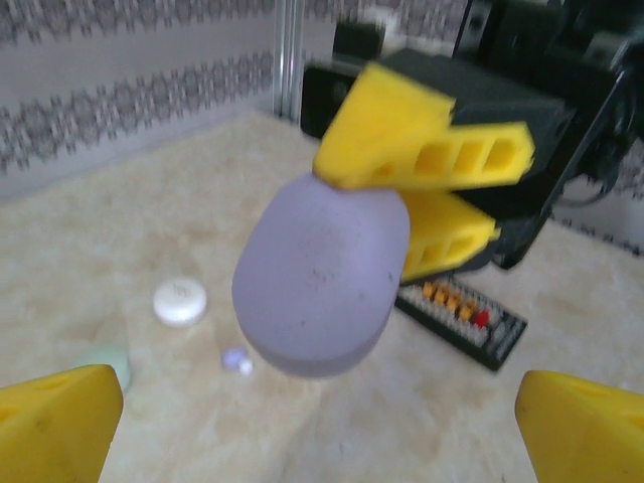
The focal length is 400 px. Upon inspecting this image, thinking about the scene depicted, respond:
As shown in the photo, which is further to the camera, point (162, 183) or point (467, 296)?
point (162, 183)

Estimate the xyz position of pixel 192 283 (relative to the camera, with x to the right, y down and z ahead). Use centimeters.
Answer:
(-11.6, 3.6, 37.5)

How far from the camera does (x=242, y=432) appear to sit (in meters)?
0.291

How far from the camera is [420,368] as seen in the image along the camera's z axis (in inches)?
13.68

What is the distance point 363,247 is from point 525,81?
0.292ft

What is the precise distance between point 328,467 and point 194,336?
0.158 meters

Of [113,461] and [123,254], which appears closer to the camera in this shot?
[113,461]

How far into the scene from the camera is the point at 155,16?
1.767 feet

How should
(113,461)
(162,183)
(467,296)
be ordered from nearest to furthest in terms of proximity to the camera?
(113,461) < (467,296) < (162,183)

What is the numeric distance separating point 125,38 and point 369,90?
0.537m

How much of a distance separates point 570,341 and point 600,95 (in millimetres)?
347

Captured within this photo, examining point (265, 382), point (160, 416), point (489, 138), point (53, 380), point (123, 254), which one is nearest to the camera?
point (53, 380)

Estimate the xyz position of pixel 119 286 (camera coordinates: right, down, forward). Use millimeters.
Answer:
(-194, 41, 389)

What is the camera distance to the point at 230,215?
0.499 meters

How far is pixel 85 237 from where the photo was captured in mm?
440

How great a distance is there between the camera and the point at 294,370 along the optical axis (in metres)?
0.094

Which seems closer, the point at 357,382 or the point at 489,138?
the point at 489,138

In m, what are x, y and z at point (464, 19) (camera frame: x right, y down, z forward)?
(0.056, -0.085, 0.148)

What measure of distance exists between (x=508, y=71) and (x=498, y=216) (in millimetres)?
51

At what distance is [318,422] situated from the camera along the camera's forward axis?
0.988 ft

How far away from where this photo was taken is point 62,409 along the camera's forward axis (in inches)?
2.83

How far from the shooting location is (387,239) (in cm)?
10.1

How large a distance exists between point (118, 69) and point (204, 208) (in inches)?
8.98
